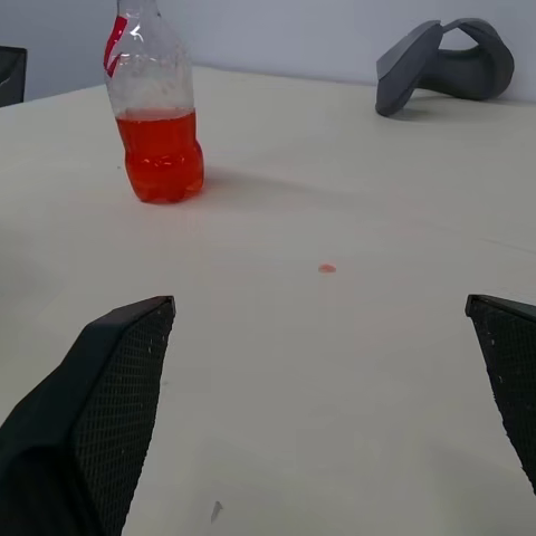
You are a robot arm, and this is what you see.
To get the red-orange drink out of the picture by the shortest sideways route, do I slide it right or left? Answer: left
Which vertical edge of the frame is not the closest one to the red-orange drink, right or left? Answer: right
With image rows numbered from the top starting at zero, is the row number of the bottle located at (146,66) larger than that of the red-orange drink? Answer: no
